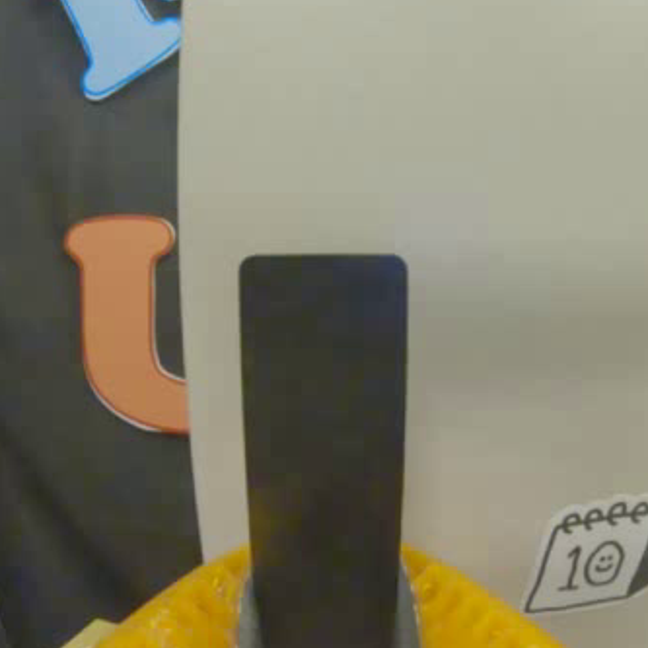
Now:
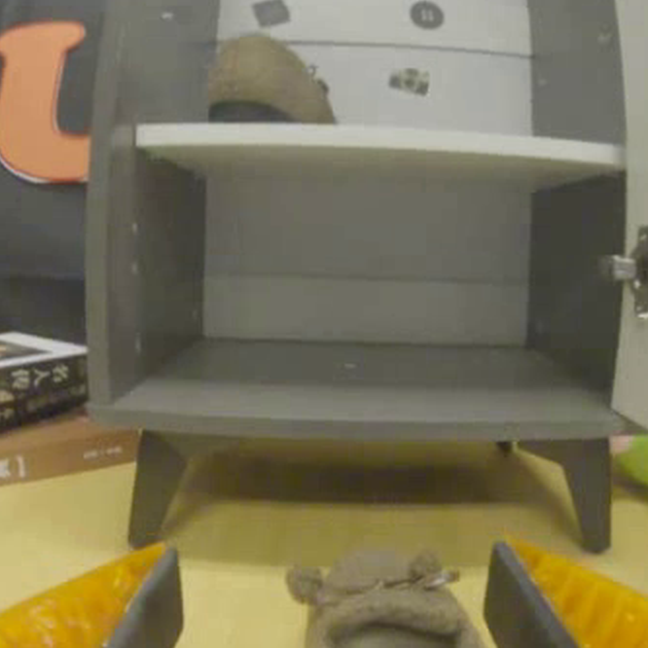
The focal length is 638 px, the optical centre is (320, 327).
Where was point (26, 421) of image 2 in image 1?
out of view
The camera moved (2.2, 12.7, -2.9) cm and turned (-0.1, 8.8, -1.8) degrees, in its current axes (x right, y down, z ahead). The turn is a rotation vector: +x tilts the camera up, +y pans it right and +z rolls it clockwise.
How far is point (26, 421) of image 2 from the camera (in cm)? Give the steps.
Same point in image 1: out of view, so can't triangulate
Depth by eye ≈ 17.1 cm
